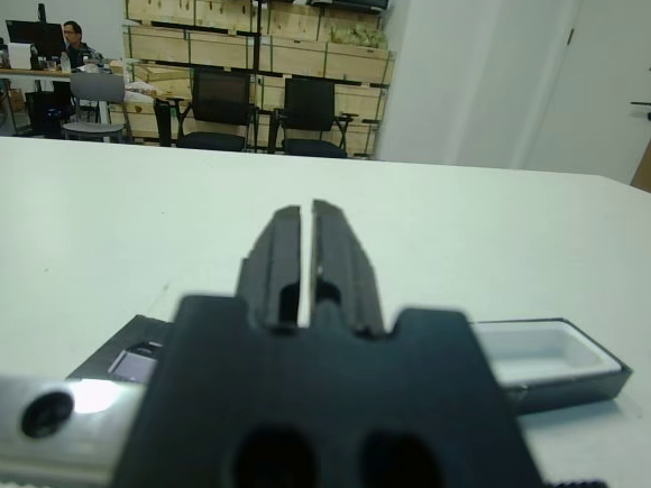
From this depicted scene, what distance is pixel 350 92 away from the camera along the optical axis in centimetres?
302.8

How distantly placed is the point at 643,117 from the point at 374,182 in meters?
2.237

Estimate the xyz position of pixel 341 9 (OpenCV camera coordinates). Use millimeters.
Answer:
(139, -2016, 2828)

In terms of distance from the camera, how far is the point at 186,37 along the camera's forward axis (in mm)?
2698

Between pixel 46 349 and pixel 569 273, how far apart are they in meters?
0.441

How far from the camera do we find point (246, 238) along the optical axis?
329 millimetres

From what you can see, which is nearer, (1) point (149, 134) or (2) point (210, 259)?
(2) point (210, 259)

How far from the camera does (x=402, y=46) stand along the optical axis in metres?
2.733

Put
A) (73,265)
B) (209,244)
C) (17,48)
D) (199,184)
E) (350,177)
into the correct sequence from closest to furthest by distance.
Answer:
1. (73,265)
2. (209,244)
3. (199,184)
4. (350,177)
5. (17,48)

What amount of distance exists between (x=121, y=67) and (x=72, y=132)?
95.2 centimetres

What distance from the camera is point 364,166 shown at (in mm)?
610

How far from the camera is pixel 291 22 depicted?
110.22 inches

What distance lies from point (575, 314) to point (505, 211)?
0.757 feet

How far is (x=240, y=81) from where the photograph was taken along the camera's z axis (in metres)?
2.428

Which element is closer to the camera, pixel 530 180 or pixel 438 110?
pixel 530 180

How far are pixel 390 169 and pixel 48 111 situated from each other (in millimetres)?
3188

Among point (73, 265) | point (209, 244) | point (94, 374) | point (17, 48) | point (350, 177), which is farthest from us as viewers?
point (17, 48)

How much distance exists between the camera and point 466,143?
116.89 inches

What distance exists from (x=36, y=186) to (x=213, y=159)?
247mm

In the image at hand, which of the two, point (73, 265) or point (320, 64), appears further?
point (320, 64)

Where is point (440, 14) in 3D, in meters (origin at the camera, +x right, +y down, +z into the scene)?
(0.891, -1.789, 2.598)

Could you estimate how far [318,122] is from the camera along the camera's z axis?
2640 millimetres

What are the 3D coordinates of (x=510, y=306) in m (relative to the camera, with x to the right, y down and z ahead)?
(0.151, 0.052, 0.282)
